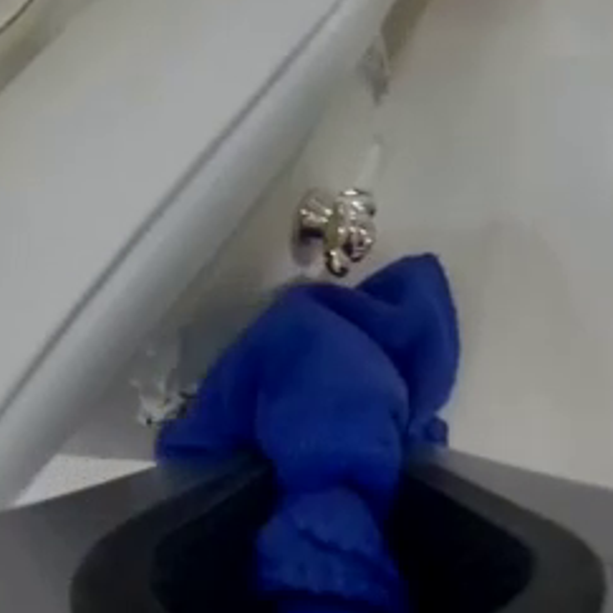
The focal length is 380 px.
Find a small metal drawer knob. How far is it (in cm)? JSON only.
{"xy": [336, 223], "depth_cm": 11.5}
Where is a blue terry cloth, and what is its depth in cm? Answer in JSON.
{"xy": [336, 379], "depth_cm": 8.4}
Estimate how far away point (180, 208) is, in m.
0.068
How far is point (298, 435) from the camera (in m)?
0.082
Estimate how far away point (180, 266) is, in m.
0.070
